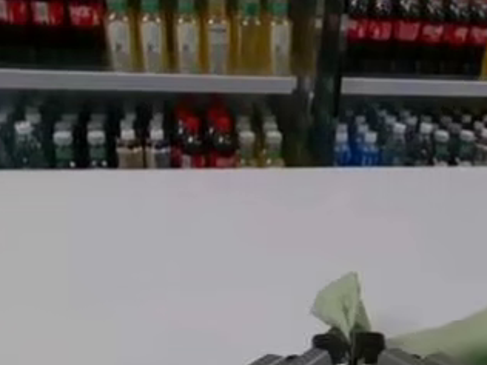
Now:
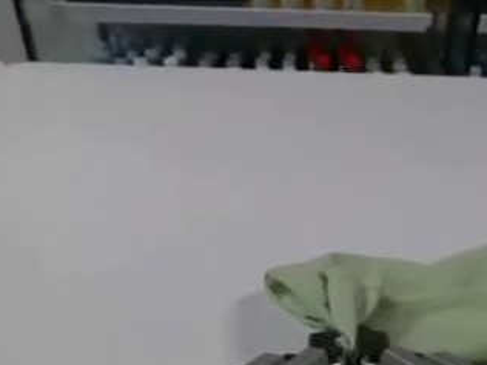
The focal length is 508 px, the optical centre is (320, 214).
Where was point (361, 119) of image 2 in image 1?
[218, 225]
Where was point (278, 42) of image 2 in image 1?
[143, 101]
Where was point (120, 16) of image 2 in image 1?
out of view
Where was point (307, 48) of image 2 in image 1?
[175, 109]
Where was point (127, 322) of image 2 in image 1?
out of view
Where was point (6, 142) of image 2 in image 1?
out of view
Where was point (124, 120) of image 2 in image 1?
out of view
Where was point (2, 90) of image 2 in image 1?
out of view
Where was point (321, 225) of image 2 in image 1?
out of view
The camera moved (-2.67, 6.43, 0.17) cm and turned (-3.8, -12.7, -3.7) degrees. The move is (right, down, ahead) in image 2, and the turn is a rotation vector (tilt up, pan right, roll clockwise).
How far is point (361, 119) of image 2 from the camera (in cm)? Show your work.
Same point in image 1: (218, 225)
Lens distortion: small
Without the rotation = (218, 225) rotated by (3.8, 12.7, 3.7) degrees = (332, 188)
Parallax in y = 188 - 119 = 69 px
Pixels from centre = 188 - 214 = -26 px
Depth = (focal length * move down - pixels from centre * move ahead) / parallax = (508 * 6.43 - (-26) * 0.17) / 69 = (3266.44 - (-4.42)) / 69 = 3270.86 / 69 = 47.4 cm
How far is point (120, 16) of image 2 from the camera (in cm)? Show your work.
Same point in image 1: out of view, so can't triangulate
Depth by eye: about 117.8 cm
